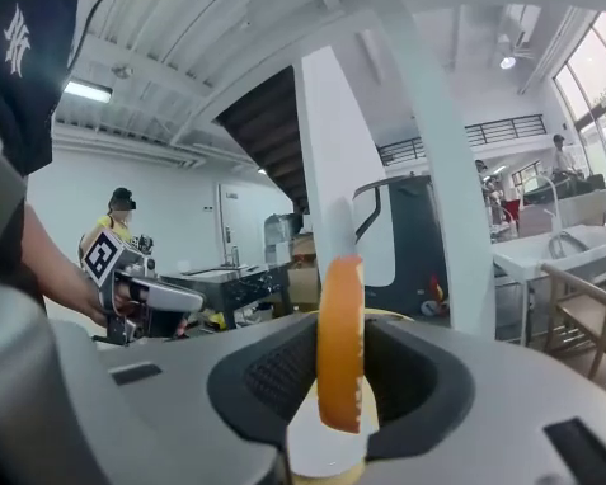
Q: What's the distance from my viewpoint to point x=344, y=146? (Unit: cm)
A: 195
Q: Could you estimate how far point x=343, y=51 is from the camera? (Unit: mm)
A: 3528
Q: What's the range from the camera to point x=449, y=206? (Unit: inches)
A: 27
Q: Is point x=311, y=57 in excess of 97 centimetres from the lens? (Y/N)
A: Y
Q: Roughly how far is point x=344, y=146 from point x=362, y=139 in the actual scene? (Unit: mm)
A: 1187
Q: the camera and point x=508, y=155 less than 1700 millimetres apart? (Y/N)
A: N
